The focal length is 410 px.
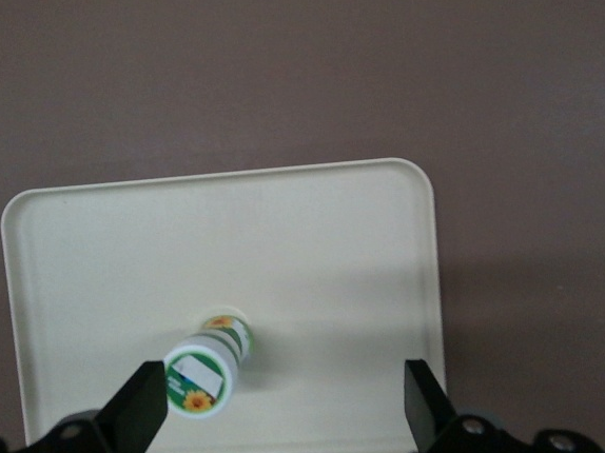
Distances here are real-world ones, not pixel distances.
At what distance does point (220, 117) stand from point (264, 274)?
0.480ft

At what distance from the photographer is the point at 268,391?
37.3 centimetres

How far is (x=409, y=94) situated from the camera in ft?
1.151

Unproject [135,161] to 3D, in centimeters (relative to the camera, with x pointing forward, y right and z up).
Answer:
(37.3, -15.2, 5.9)

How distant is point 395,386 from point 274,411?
0.371 ft

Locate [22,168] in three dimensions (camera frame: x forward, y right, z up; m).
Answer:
(0.381, -0.260, 0.055)

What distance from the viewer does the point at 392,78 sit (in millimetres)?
351

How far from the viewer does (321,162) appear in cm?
36.0

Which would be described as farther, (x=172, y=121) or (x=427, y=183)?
(x=172, y=121)

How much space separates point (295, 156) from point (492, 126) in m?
0.174

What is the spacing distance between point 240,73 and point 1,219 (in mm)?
263

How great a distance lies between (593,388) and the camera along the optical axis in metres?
0.352

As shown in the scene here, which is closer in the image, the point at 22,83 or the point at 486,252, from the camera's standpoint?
the point at 486,252

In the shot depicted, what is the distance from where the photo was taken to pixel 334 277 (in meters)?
0.363

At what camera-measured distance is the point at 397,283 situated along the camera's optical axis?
0.359 m

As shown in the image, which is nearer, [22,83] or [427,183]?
[427,183]

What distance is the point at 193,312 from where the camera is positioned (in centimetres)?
37.5

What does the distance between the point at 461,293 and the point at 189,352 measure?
233mm

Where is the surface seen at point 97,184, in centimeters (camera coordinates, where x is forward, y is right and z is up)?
(36.9, -18.5, 3.8)

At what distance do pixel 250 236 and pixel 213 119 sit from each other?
0.361 feet

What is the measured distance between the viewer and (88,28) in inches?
14.55
